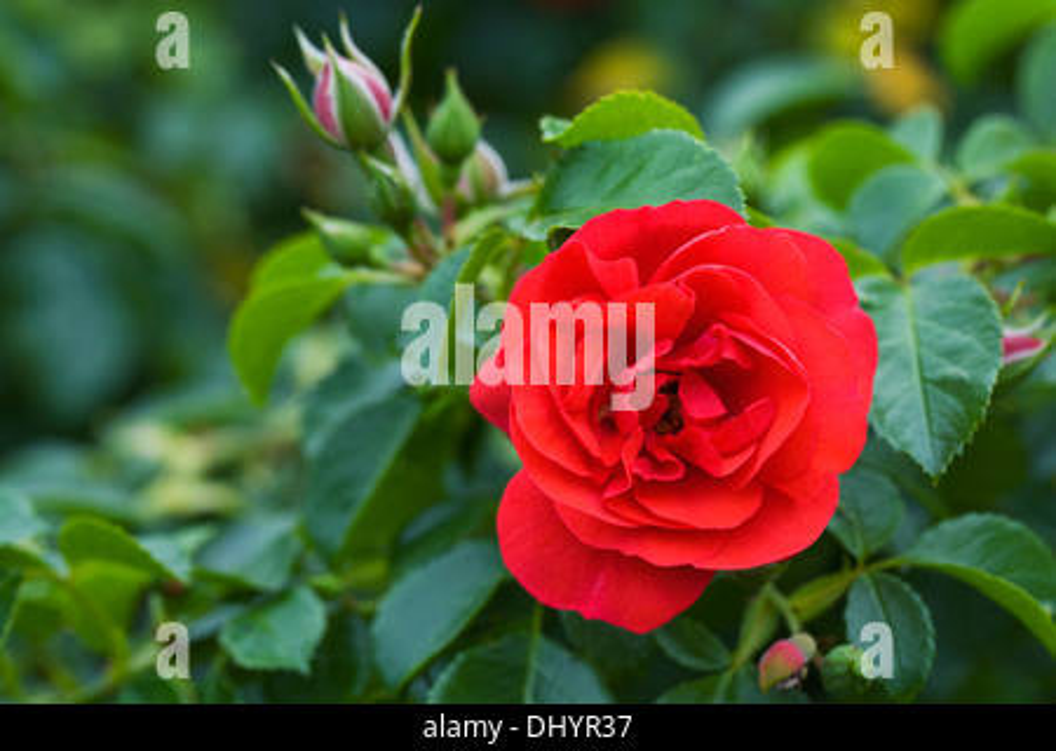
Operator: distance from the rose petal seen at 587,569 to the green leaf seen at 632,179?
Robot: About 8.4 cm.
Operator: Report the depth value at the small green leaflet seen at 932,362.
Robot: I'd estimate 37.3 cm.
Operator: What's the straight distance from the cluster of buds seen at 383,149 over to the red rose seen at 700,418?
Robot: About 10.6 cm, straight-line.
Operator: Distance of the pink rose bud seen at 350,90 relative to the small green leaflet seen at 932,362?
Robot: Around 13.5 cm, point to point.
